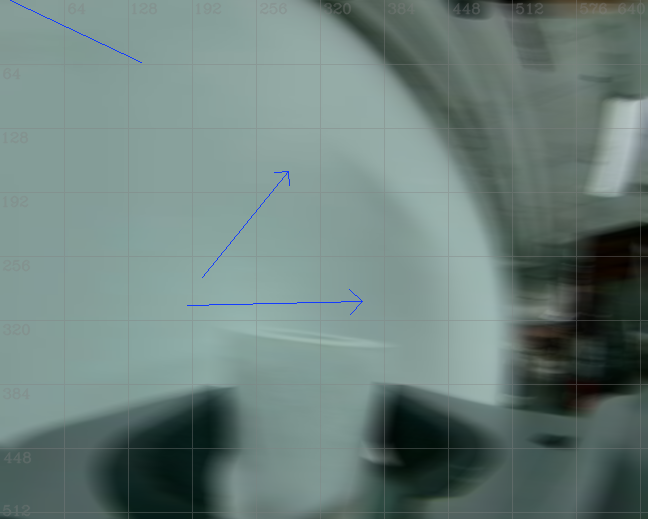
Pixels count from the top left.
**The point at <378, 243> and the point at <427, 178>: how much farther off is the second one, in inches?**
10.8 in

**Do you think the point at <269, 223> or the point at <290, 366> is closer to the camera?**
the point at <290, 366>

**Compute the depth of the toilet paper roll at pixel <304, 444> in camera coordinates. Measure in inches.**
2.2 in

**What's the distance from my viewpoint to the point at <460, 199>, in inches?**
34.0 in

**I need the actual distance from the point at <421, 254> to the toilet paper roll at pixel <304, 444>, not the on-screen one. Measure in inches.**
15.7 in

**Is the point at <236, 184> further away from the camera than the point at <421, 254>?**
no

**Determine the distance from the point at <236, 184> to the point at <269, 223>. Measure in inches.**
1.8 in

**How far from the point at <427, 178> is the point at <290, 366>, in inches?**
25.7 in

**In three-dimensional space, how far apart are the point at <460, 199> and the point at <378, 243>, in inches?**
32.2 in

